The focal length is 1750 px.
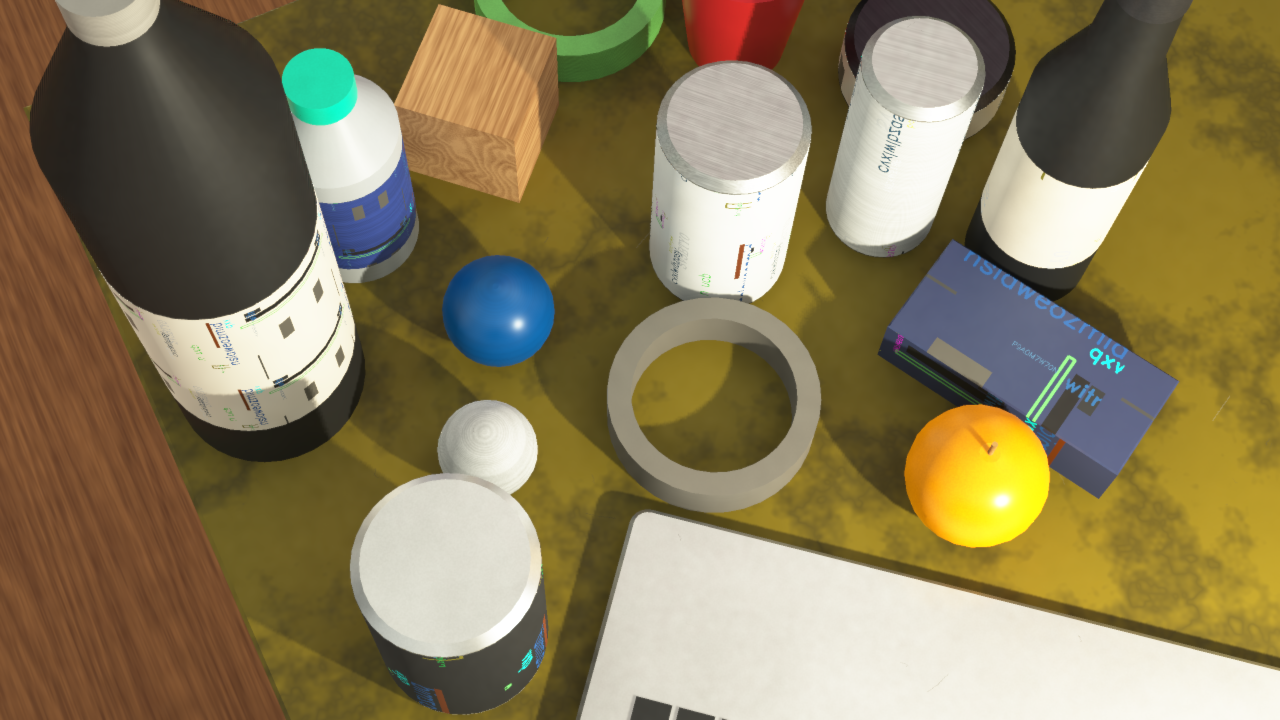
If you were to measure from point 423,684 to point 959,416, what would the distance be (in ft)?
0.846

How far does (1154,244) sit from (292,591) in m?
0.446

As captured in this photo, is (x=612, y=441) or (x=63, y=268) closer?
(x=612, y=441)

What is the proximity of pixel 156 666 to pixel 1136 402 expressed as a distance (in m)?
0.990

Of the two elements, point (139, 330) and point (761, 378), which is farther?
point (761, 378)

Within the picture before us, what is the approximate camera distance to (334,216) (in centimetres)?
78.0

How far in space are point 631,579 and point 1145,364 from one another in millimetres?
254

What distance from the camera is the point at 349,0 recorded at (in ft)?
2.975

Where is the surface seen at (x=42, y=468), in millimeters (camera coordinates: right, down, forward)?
(-538, 98, 1574)

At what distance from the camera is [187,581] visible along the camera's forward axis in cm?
153.5

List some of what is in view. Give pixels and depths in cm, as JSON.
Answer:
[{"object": "block", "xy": [478, 102], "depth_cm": 81.4}]

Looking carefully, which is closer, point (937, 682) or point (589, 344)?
point (937, 682)

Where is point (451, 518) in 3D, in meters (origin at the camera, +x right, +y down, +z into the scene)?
(-0.073, 0.062, 0.680)

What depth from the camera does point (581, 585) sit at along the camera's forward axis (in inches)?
30.86

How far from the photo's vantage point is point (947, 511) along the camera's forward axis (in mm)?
756

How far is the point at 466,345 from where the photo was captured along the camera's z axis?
2.604ft

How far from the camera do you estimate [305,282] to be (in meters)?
0.685

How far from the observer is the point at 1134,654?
30.10 inches
